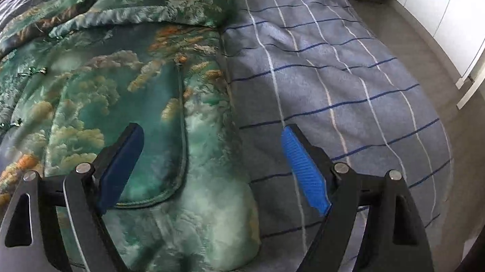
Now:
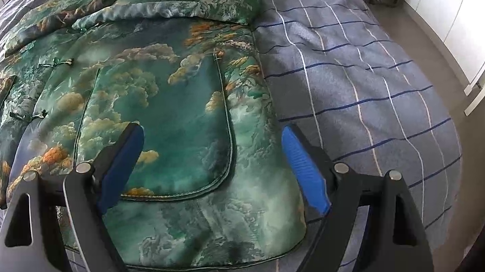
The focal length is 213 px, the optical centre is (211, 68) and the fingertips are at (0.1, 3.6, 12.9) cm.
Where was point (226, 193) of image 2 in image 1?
[178, 203]
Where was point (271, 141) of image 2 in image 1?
[225, 151]
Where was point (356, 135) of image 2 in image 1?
[328, 142]
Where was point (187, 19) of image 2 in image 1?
[155, 24]
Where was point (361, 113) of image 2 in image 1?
[335, 118]
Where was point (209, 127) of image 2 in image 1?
[163, 135]
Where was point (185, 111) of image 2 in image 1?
[142, 118]
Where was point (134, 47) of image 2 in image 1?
[101, 55]
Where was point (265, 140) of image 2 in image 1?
[217, 150]
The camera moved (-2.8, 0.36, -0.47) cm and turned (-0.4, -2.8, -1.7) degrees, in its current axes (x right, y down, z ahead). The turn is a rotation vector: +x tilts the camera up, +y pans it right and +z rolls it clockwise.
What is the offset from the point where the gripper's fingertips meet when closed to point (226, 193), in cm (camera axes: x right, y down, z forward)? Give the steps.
In image 1: (178, 203)
Lens distortion: too large to triangulate
Estimated depth ≈ 11.5 cm
Right of the camera ≈ 0.9 cm
Down from the camera ≈ 7.8 cm
From the fingertips = (right, down, depth) - fingertips = (0.9, 7.8, 11.5) - (0.1, 3.6, 12.9) = (0.8, 4.2, -1.4) cm
Would closing now pinch that exact spot? no
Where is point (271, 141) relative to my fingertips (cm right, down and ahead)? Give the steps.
In image 1: (225, 151)
Lens distortion: too large to triangulate
Estimated depth ≈ 13.6 cm
Right of the camera ≈ 4.2 cm
Down from the camera ≈ 5.1 cm
From the fingertips = (right, down, depth) - fingertips = (4.2, 5.1, 13.6) - (0.1, 3.6, 12.9) = (4.1, 1.5, 0.7) cm
Would closing now pinch that exact spot? maybe
